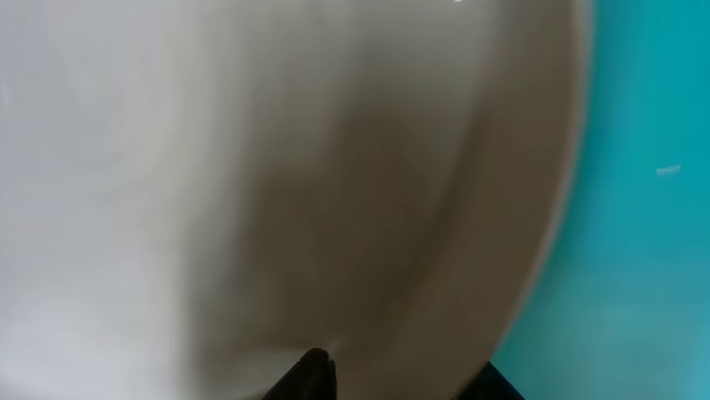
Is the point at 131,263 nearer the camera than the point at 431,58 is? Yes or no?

no

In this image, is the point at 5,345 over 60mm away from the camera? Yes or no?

yes

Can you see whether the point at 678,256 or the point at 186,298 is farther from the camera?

point at 186,298

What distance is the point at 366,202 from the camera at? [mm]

98

